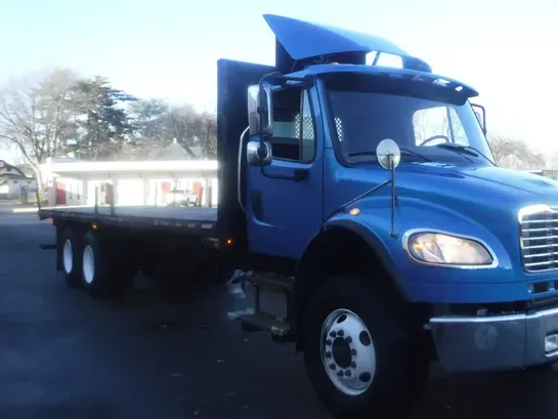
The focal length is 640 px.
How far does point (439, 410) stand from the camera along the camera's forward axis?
4.99 metres

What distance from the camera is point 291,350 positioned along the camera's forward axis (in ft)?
23.0

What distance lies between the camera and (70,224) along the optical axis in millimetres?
11359

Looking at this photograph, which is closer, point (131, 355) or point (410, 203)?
point (410, 203)

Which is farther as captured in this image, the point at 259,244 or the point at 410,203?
the point at 259,244

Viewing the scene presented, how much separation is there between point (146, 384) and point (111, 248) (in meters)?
4.40

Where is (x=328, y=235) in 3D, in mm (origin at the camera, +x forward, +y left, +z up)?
(4779, -367, -190)

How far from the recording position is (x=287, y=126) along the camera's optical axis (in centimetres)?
552

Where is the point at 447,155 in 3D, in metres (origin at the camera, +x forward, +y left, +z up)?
(5.43, -1.44, 0.46)

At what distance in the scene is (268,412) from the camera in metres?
5.01

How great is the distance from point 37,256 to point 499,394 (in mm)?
14029

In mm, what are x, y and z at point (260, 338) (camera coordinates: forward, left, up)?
(7592, 216, -1515)

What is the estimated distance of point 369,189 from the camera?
190 inches

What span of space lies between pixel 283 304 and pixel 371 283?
4.15 feet

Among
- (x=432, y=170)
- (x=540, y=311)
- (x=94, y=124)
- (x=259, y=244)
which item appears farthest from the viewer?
(x=94, y=124)

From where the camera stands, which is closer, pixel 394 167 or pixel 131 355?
pixel 394 167

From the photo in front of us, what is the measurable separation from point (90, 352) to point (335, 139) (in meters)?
3.61

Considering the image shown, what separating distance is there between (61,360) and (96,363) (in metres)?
0.41

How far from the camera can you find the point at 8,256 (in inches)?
662

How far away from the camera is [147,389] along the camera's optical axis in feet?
18.4

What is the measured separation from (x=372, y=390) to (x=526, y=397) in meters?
1.70

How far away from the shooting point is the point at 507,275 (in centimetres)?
404

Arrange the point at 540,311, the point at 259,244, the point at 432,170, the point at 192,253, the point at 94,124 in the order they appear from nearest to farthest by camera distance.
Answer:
the point at 540,311 < the point at 432,170 < the point at 259,244 < the point at 192,253 < the point at 94,124
